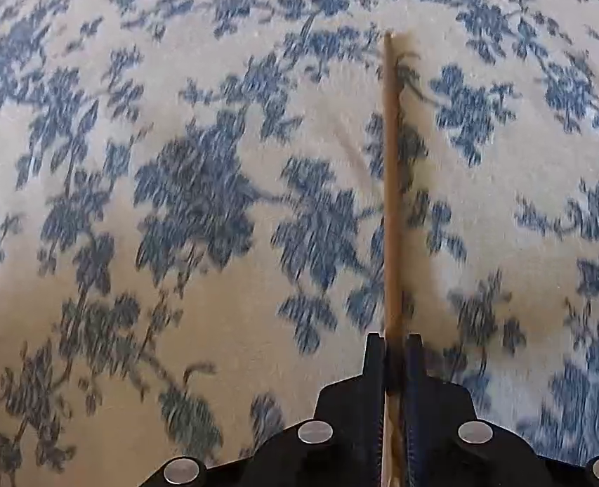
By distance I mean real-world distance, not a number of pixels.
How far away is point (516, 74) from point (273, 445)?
0.19 metres

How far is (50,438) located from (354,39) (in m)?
0.21

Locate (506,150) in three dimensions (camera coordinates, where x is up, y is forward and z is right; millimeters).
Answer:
(38, 157, 82)

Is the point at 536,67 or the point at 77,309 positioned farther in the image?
the point at 536,67

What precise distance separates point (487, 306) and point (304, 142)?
3.59 inches

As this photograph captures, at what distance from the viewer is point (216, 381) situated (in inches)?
5.07

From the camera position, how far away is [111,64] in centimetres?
19.8

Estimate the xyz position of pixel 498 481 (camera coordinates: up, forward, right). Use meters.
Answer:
(-0.042, 0.060, 0.032)

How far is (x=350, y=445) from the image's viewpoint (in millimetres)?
79

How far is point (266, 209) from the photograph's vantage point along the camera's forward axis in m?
0.15

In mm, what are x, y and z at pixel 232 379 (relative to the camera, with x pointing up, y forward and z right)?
(-42, 129, -22)

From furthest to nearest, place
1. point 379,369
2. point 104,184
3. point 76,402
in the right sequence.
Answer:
point 104,184 → point 76,402 → point 379,369

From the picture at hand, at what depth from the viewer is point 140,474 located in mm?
117

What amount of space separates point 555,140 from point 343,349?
12.6 cm

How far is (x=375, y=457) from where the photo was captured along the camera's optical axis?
75 millimetres

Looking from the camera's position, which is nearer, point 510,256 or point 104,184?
point 510,256

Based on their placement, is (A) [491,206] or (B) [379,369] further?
(A) [491,206]

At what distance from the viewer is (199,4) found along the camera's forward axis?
0.21m

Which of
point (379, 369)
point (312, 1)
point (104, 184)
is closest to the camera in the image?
point (379, 369)

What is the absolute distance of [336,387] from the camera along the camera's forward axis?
99mm

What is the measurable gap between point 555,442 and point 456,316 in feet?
0.18

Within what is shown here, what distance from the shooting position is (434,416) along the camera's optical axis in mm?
82

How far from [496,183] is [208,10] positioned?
0.573 feet
